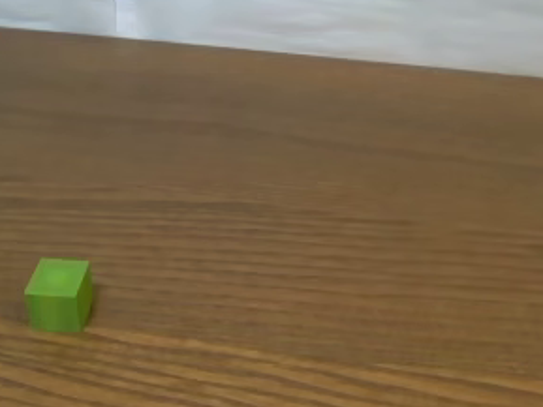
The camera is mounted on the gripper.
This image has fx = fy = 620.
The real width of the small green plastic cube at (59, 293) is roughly 33 mm.
